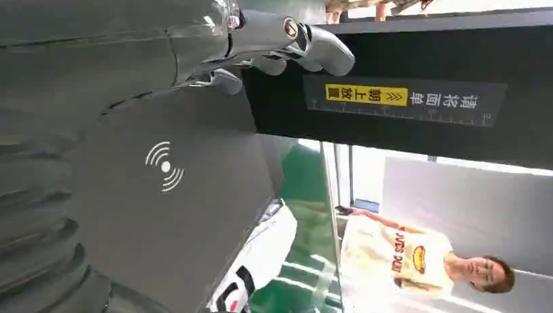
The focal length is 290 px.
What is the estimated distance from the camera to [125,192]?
25.5cm

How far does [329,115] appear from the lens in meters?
0.359

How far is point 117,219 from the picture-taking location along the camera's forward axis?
9.91 inches

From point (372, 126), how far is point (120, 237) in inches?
11.20

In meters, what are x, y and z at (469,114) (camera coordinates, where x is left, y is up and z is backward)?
(-0.186, 0.040, -0.273)

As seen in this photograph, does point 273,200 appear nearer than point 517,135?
No

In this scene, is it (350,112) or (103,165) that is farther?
(350,112)

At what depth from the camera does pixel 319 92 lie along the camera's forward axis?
13.64 inches

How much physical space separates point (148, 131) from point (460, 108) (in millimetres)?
297

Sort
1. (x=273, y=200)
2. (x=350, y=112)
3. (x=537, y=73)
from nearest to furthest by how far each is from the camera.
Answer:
(x=537, y=73), (x=350, y=112), (x=273, y=200)

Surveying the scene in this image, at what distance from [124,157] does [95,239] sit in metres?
0.071

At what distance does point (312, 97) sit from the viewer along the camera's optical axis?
0.355m

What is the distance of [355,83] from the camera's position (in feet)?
1.035

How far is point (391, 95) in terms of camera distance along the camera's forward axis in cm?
30.3

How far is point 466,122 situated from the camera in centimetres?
27.9

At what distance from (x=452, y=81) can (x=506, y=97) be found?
4.5cm

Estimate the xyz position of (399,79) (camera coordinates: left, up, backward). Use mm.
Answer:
(-124, 78, -288)
